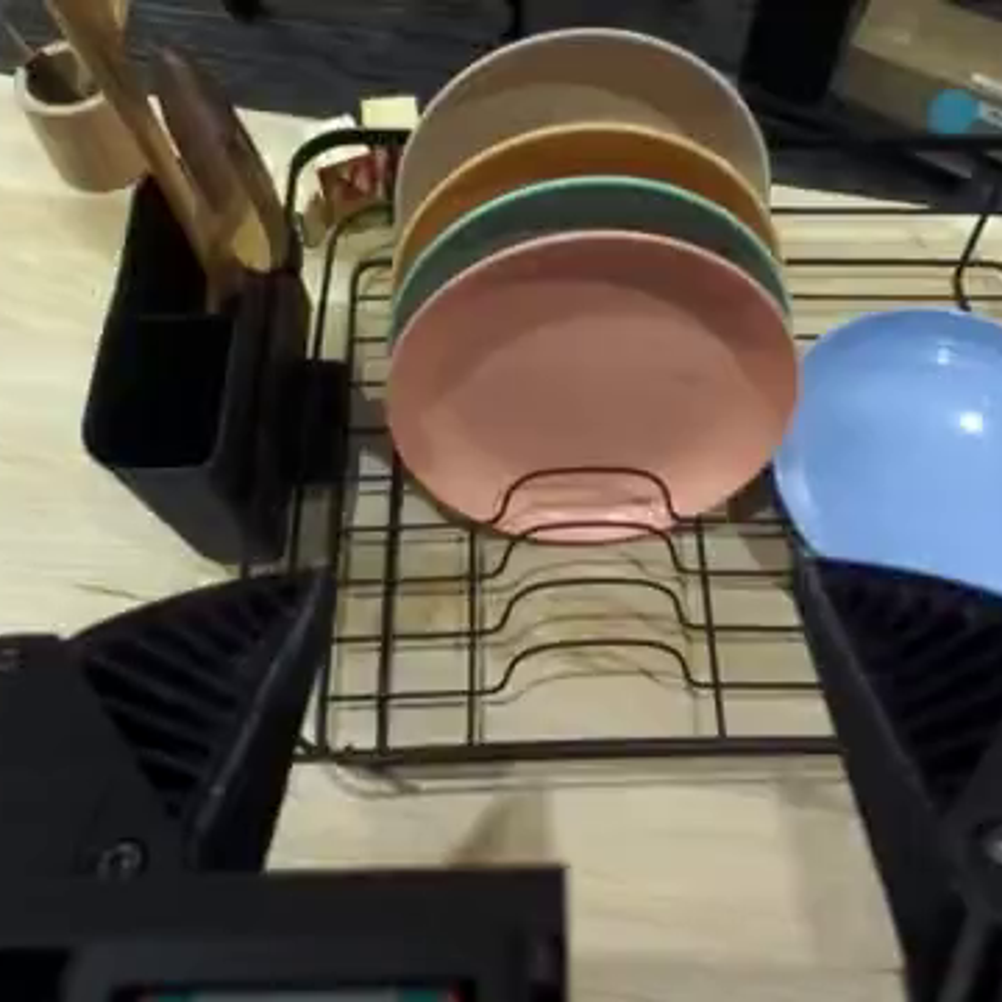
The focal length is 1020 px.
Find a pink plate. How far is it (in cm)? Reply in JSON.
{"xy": [597, 352], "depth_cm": 43.3}
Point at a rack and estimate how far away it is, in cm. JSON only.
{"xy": [496, 624], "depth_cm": 48.0}
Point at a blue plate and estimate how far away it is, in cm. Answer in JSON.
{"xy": [956, 471], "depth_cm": 50.6}
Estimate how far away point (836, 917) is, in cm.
42.5
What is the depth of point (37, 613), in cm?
47.5
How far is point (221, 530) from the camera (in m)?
0.418
